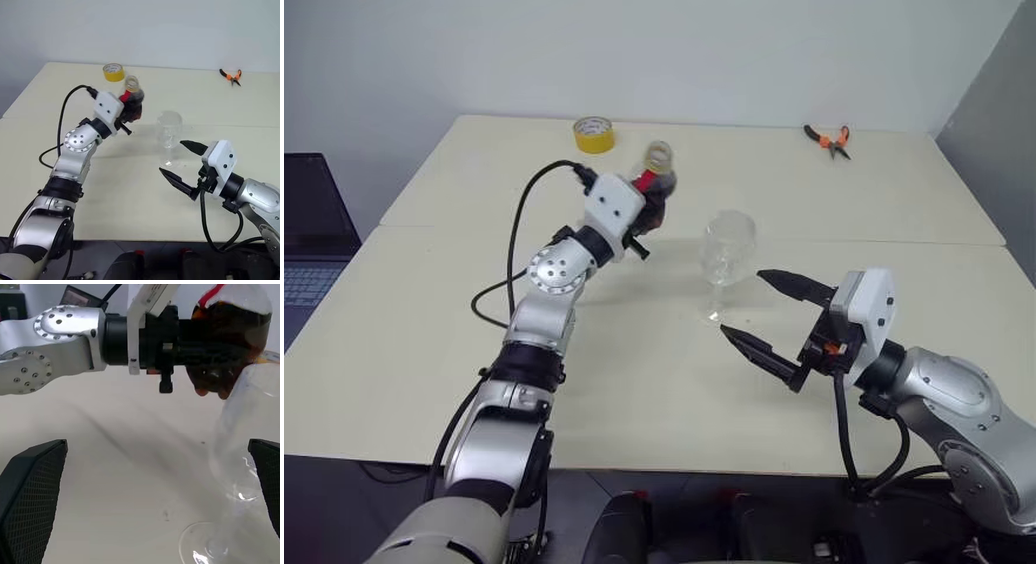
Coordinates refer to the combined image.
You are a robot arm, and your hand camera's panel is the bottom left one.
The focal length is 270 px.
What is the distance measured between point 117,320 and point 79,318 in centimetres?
3.4

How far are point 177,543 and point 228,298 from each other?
0.715ft

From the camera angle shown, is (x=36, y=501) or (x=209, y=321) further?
(x=209, y=321)

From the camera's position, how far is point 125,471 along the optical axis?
0.322 m

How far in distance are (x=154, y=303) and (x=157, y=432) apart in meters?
0.211

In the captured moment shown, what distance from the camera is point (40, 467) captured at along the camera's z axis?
0.077m

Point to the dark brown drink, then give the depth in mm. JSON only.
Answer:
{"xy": [227, 335], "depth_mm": 234}

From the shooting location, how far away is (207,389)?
0.902ft

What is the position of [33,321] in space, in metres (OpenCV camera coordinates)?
(-0.095, -0.092, 0.238)

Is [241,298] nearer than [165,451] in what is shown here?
Yes

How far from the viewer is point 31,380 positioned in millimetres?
245

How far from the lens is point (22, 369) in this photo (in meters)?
0.237

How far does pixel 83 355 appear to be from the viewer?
0.247m

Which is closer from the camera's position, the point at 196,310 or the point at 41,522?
the point at 41,522

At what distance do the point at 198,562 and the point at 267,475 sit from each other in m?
0.183

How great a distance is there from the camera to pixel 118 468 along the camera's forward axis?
0.325 metres

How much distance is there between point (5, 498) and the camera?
0.202 ft

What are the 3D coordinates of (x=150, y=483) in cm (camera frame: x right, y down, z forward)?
(1.2, 6.8, 31.0)
